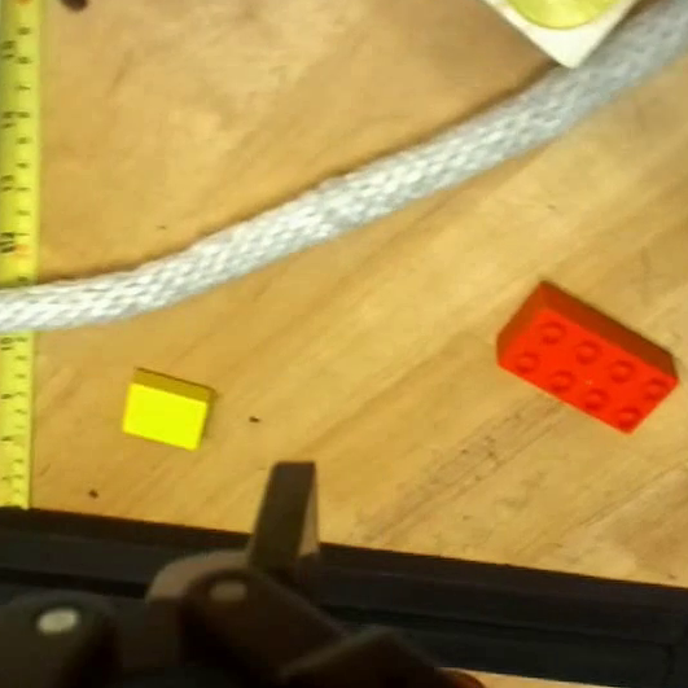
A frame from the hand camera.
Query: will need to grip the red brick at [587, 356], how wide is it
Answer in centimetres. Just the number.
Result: 3.7
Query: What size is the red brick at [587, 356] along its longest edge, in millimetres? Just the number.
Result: 67
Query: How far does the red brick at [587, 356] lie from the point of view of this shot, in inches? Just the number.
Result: 14.0
